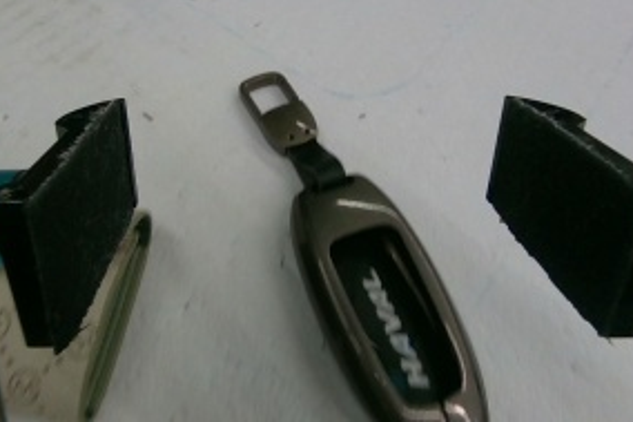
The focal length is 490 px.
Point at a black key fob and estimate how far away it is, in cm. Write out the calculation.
Pixel: (377, 293)
Opposite edges: (305, 278), (408, 230)
Size in the image = √((408 − 305)² + (278 − 230)²) = 114 px
True size ≈ 3.7 cm
Depth = focal length × true size ÷ size in the image = 490 × 3.7 ÷ 114 = 15.9 cm
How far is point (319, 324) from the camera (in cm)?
14.8
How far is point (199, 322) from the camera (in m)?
0.15
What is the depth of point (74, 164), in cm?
8.2
